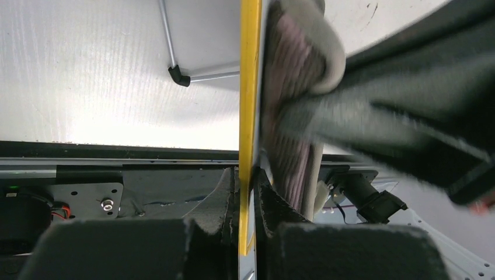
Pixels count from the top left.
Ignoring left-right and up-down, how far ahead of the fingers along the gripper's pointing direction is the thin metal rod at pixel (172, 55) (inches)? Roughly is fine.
Roughly 5 in ahead of the tips.

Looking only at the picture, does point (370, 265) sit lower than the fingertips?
Yes.

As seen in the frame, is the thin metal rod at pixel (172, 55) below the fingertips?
No.

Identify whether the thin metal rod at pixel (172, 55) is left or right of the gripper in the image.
Easy: left.

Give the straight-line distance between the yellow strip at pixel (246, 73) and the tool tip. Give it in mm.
Estimated at 79 mm.

